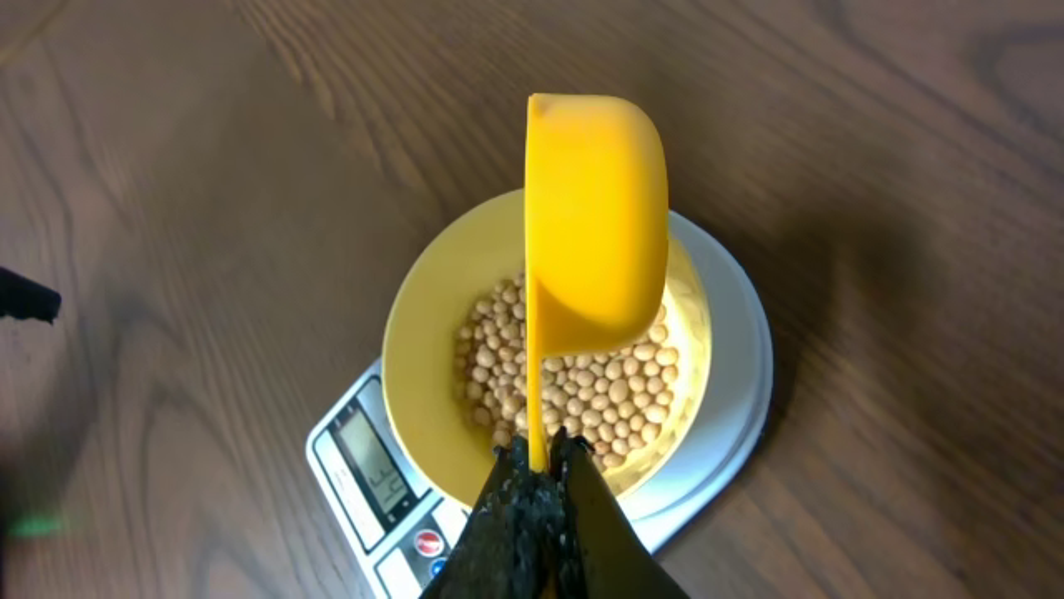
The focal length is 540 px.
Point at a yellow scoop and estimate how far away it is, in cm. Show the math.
Position in the image: (596, 188)
Opposite edges: (527, 282), (664, 282)
Apparent span = 664 − 527 = 137 px
Real span ≈ 2.7 cm
Distance from the camera = focal length × real span / apparent span = 540 × 2.7 / 137 = 10.6 cm
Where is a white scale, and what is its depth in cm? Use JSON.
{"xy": [401, 523], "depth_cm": 24.8}
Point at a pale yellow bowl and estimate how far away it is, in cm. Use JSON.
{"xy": [474, 255], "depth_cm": 22.5}
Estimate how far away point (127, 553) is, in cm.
32.3
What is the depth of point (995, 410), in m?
0.200
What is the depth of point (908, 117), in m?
0.248
